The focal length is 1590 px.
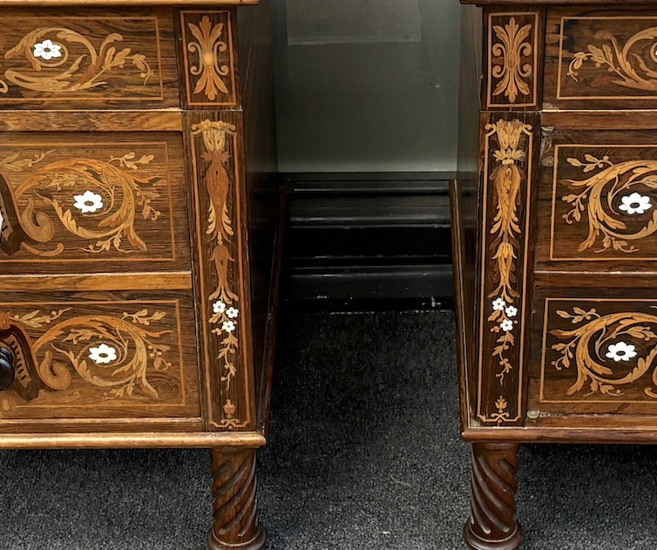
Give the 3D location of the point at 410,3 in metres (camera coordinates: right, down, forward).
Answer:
(0.12, -0.38, 2.22)

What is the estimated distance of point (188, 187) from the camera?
161 cm

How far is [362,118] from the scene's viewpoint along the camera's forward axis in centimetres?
231

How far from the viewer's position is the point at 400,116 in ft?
7.57

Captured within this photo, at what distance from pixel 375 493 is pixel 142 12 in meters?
0.78

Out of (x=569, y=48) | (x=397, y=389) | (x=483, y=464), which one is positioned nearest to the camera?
(x=569, y=48)

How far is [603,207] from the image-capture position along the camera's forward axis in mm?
1618

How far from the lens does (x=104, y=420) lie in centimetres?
178

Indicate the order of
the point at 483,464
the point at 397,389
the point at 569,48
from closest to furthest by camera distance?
1. the point at 569,48
2. the point at 483,464
3. the point at 397,389

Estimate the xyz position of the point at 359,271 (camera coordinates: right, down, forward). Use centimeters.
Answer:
(5, -1, 235)

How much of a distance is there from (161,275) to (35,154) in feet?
0.61

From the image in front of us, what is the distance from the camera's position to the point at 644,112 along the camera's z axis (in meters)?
1.56

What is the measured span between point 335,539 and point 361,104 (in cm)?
66

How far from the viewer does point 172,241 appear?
1651 millimetres

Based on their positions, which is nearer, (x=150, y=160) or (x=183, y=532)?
(x=150, y=160)

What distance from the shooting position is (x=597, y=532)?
6.42 feet

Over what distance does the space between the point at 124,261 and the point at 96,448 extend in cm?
34

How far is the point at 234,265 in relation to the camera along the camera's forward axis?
166cm

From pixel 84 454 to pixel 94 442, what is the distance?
327 mm

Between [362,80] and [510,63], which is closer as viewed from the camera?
[510,63]

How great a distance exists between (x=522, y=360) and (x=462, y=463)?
0.38m

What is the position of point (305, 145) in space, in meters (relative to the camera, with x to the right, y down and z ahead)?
(-0.03, -0.19, 2.33)

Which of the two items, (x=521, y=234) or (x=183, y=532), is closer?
(x=521, y=234)
